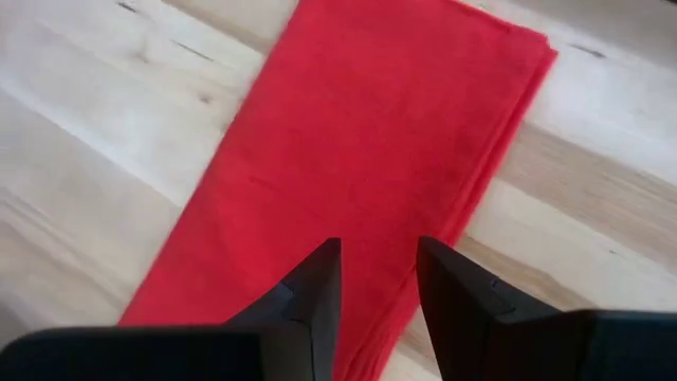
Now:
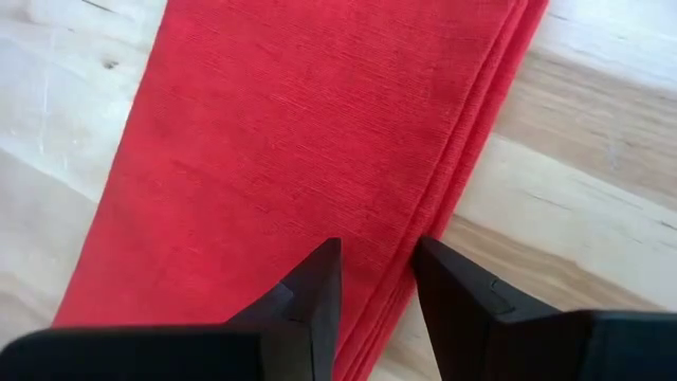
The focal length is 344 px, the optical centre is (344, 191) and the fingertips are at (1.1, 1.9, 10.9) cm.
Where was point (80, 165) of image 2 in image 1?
[172, 177]
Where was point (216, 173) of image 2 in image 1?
[287, 190]
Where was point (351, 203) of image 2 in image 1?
[390, 220]
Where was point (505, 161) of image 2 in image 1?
[503, 197]
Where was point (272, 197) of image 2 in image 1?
[330, 212]
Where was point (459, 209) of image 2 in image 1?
[470, 230]
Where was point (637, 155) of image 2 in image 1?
[593, 201]
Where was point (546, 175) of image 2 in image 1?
[531, 209]
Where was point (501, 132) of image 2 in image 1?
[501, 177]
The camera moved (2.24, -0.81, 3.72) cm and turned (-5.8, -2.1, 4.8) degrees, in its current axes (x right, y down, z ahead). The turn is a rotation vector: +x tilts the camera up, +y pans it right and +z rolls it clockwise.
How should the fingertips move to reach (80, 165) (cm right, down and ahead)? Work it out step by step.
In image 1: (172, 177)
Lens distortion: small
Corrected for the turn = (172, 177) rotated by (5.8, 2.1, -4.8) degrees = (184, 156)
Disparity in x = 184 - 80 = 104 px
Pixels from centre = 184 - 344 = -160 px
Depth = (focal length * move right - pixels from centre * move ahead) / disparity = (344 * 2.24 - (-160) * 3.72) / 104 = (770.56 - (-595.2)) / 104 = 1365.76 / 104 = 13.1 cm
Right of the camera ~ -10.2 cm
Down from the camera ~ -1.0 cm
From the fingertips = (right, down, depth) - fingertips = (-10.2, -1.0, 13.1) - (1.1, 1.9, 10.9) = (-11.3, -2.9, 2.2) cm
If I closed now, would that point be between the fingertips? no
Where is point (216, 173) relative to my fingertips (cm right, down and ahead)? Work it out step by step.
In image 1: (287, 190)
Lens distortion: small
Corrected for the turn = (287, 190) rotated by (5.8, 2.1, -4.8) degrees = (298, 159)
Disparity in x = 298 - 216 = 82 px
Pixels from centre = 298 - 344 = -46 px
Depth = (focal length * move right - pixels from centre * move ahead) / disparity = (344 * 2.24 - (-46) * 3.72) / 82 = (770.56 - (-171.12)) / 82 = 941.68 / 82 = 11.5 cm
Right of the camera = (x - centre x) * depth / focal length = (216 - 344) * 11.5 / 344 = -4.3 cm
Down from the camera = (y - centre y) * depth / focal length = (173 - 191) * 11.5 / 344 = -0.6 cm
From the fingertips = (right, down, depth) - fingertips = (-4.3, -0.6, 11.5) - (1.1, 1.9, 10.9) = (-5.4, -2.5, 0.6) cm
If I closed now, would that point be between the fingertips? no
